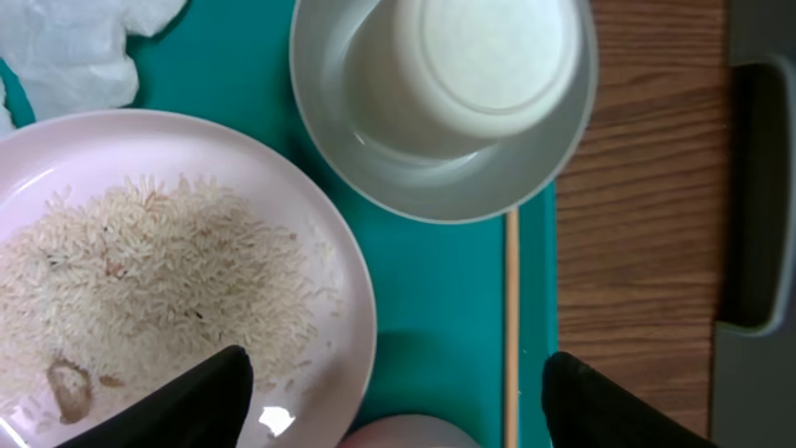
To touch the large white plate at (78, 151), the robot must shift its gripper 5.0 inches to the left, 1.1 inches up and 3.4 inches forward.
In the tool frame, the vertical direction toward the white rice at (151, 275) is down.
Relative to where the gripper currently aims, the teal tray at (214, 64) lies 3.2 inches to the left and 2.3 inches up.
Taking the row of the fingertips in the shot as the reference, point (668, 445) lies below it.
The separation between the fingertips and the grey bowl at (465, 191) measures 3.7 inches.
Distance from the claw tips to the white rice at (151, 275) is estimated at 5.3 inches.
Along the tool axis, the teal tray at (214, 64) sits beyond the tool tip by 4.7 inches.
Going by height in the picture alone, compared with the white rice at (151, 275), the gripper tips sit lower.
